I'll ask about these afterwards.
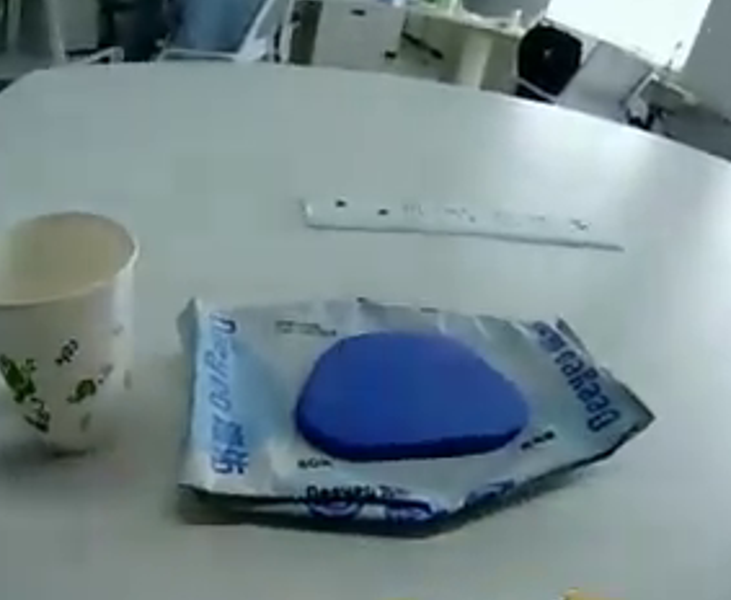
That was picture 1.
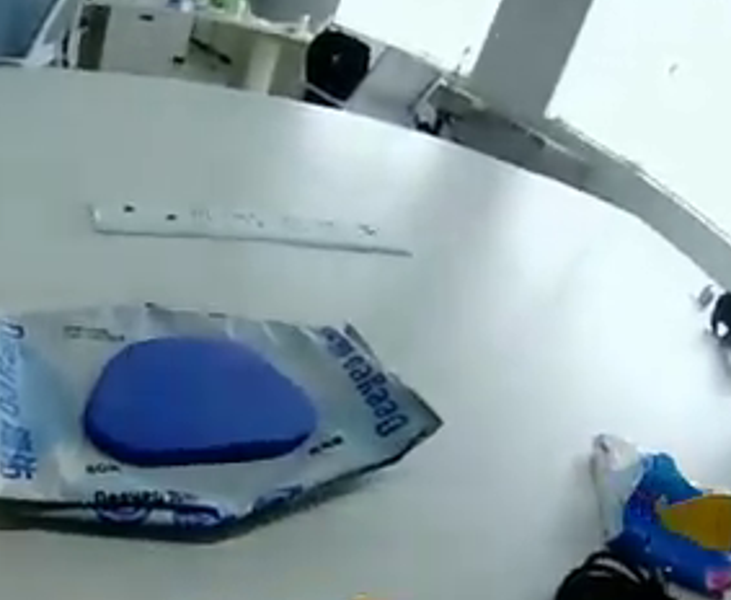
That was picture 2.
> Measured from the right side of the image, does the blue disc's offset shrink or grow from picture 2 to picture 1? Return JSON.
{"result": "shrink"}
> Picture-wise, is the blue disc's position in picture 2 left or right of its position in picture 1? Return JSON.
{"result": "left"}
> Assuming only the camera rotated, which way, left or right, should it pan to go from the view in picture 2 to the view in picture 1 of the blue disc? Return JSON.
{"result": "left"}
